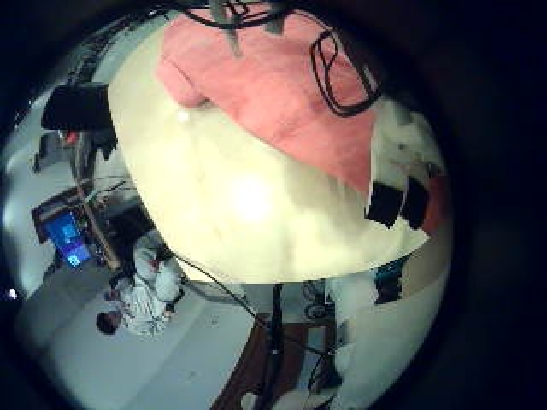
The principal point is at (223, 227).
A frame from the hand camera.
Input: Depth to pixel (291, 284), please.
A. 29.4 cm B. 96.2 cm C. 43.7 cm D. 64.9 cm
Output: C
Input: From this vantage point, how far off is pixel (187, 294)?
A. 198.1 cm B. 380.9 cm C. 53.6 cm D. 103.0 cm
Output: A
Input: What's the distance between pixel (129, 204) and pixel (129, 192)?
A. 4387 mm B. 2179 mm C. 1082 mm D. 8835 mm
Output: C
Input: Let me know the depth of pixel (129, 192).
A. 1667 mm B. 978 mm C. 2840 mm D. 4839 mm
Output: A
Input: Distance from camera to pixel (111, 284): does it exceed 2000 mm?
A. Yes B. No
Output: B
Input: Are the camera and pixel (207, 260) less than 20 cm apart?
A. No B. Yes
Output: A
